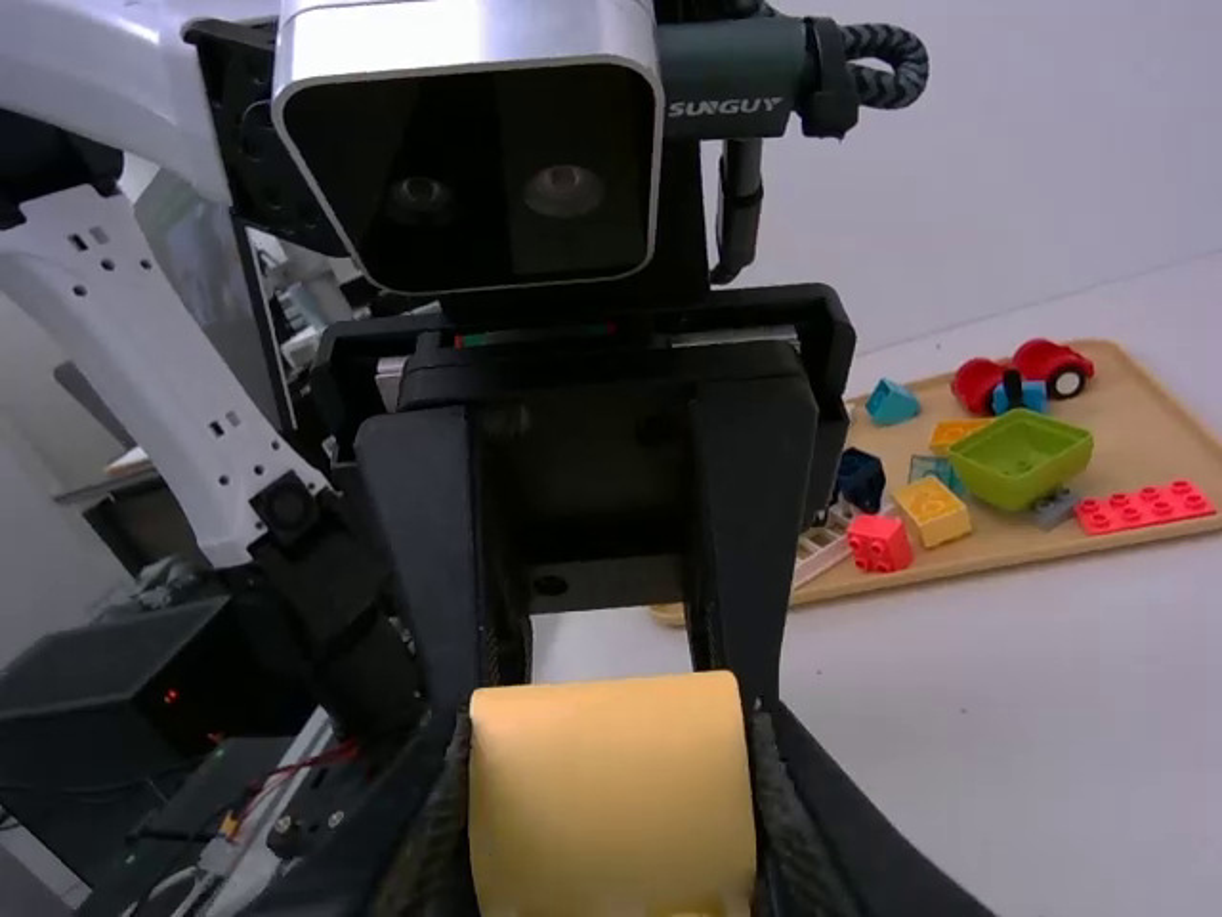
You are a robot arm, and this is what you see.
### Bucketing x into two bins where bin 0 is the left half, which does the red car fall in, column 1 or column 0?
column 1

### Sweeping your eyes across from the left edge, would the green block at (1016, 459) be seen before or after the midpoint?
after

